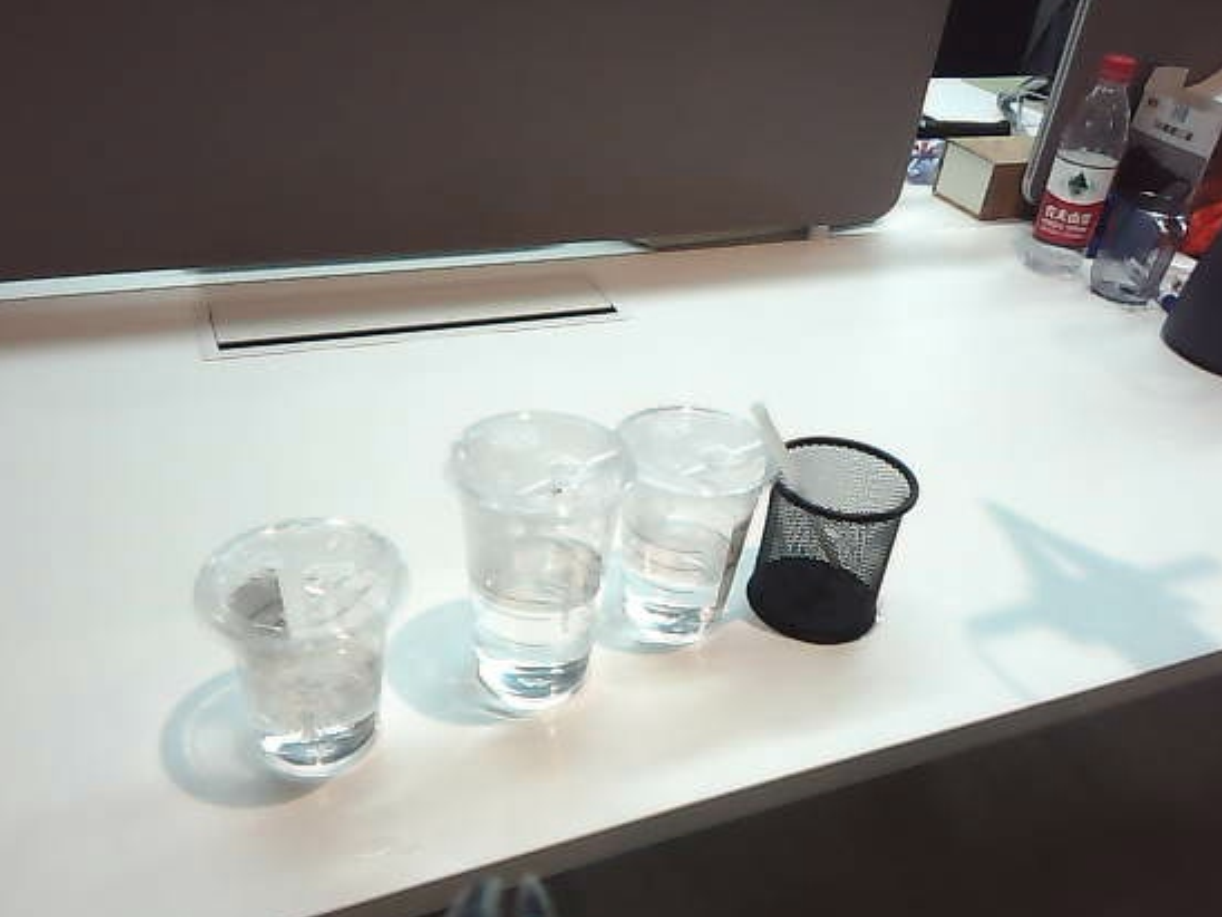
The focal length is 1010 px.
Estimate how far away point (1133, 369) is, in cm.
99.5
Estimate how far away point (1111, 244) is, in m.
1.127
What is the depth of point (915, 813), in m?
1.480
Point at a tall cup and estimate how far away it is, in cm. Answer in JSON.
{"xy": [538, 476], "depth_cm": 49.6}
